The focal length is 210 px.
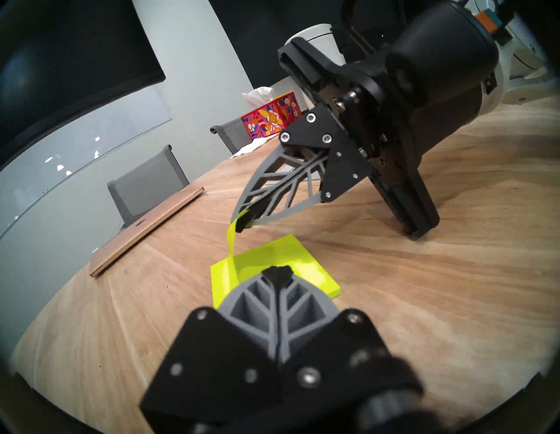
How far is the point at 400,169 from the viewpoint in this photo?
0.115m

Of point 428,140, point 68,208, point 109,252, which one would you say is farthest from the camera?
point 68,208

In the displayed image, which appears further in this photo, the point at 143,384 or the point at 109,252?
the point at 109,252

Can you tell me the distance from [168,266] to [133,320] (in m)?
0.078

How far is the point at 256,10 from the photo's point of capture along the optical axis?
900 millimetres

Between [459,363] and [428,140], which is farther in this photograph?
[428,140]

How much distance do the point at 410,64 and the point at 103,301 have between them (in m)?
0.394

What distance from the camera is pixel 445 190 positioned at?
0.155m

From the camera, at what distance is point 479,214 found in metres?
0.120

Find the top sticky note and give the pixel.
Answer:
(231,242)

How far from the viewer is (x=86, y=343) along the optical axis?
0.623ft

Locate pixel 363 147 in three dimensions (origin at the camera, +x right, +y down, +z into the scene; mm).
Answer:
(48, -38, 117)

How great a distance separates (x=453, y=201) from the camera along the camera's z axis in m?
0.142

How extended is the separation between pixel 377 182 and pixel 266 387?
0.126 metres

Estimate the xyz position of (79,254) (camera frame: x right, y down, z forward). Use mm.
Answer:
(-1901, 377, 1723)

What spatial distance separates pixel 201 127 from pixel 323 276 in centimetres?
265.8

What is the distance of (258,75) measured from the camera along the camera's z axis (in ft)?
3.854

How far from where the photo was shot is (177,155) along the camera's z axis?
234.2 centimetres
